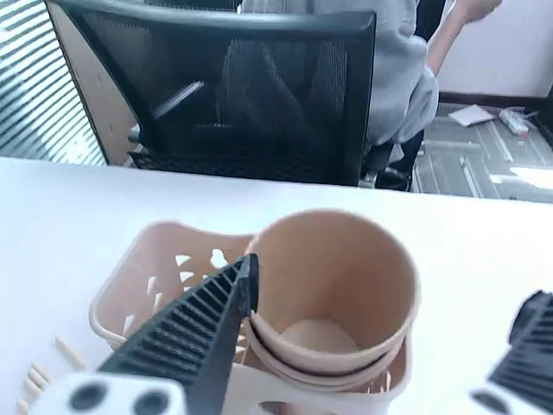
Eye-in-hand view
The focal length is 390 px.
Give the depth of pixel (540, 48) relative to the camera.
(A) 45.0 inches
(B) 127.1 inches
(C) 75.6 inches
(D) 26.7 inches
C

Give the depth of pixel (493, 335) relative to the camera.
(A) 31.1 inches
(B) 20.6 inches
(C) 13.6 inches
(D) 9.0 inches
C

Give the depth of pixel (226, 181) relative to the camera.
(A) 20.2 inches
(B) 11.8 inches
A

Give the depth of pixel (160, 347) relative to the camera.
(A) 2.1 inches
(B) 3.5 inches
B

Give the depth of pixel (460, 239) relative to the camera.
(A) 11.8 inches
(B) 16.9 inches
B

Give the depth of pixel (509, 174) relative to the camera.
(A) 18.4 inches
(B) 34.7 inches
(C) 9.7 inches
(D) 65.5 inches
D

